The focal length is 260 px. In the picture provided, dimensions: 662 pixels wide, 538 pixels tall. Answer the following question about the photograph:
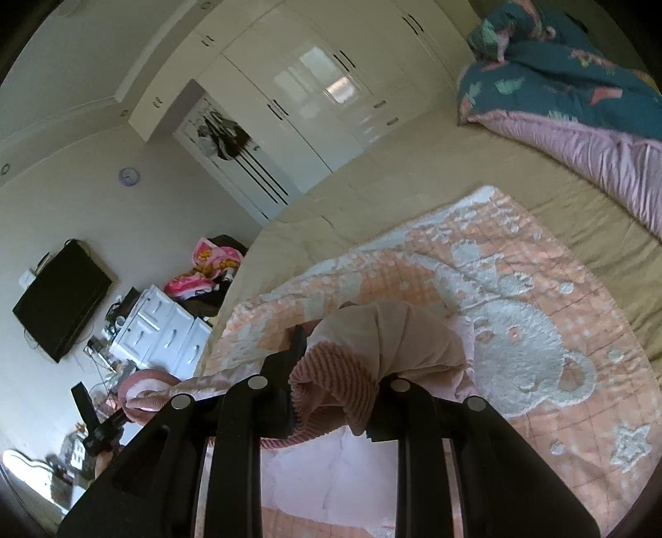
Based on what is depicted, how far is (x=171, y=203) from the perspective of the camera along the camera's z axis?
2.287 m

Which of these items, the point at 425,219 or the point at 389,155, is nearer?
the point at 425,219

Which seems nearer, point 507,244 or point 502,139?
point 507,244

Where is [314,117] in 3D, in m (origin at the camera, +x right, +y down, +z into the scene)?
(-0.143, -1.474, 2.099)

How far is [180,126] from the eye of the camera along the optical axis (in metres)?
2.572

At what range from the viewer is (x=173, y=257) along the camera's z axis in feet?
6.890

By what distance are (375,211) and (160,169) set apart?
2.753m

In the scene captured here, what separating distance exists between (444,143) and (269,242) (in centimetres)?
99.9

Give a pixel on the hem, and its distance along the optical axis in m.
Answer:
(331,385), 0.074 m

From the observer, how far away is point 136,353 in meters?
1.169

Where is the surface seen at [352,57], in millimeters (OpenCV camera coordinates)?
(208, -1938, 1677)

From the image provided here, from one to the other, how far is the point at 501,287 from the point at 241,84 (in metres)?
2.648

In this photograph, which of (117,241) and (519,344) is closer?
(519,344)

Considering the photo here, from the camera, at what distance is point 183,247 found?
2.244 metres

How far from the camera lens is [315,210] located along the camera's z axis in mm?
1237

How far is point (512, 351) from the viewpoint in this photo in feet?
0.860

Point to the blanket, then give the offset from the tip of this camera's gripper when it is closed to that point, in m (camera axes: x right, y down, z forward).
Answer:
(538, 331), offset (0.281, 0.044, 0.120)

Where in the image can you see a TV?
(62, 298)

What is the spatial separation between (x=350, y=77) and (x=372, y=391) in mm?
2520

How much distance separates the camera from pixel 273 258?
44.23 inches
